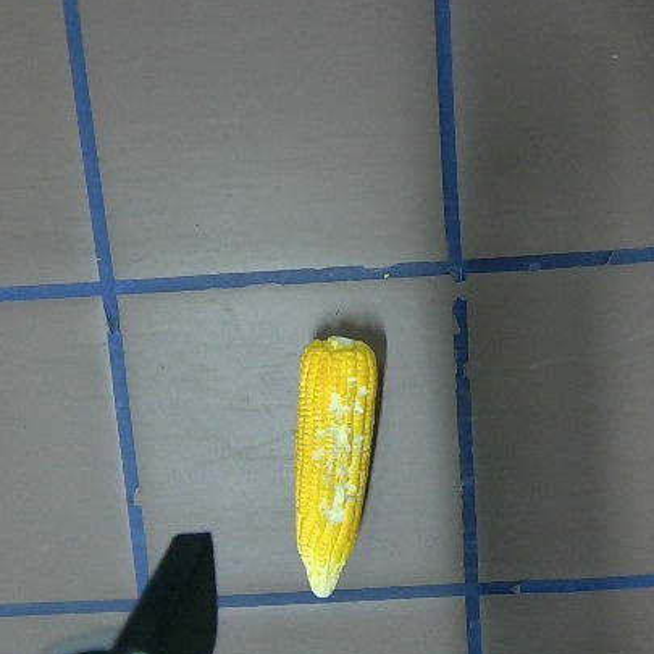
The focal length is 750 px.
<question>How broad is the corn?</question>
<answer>1.9in.</answer>
